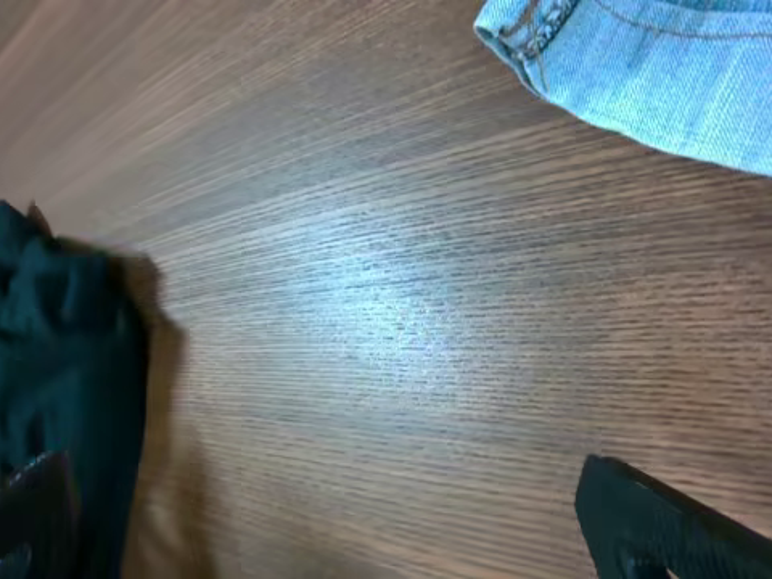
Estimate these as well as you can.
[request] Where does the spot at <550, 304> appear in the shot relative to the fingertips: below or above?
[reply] The spot at <550, 304> appears above the fingertips in the shot.
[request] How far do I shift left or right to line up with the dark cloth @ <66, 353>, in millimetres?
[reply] Measured left/right from the fingertips, the dark cloth @ <66, 353> sits 158 millimetres to the left.
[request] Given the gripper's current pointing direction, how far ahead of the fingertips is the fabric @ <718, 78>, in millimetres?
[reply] Along the tool axis, the fabric @ <718, 78> sits beyond the tool tip by 59 millimetres.
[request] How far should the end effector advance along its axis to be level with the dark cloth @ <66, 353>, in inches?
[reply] The along-axis distance from the fingertips to the dark cloth @ <66, 353> works out to 7.2 inches.
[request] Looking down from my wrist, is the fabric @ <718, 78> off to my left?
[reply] No
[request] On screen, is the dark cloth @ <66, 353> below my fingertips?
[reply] No.
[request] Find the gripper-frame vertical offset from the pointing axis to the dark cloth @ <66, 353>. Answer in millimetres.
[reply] The up/down move of the end effector in its own frame that lines it up with the dark cloth @ <66, 353> is 87 millimetres down.
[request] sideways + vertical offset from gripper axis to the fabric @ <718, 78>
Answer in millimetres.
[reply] Aligning the claw with the fabric @ <718, 78> in gripper coordinates takes 88 millimetres to the right and 66 millimetres up.
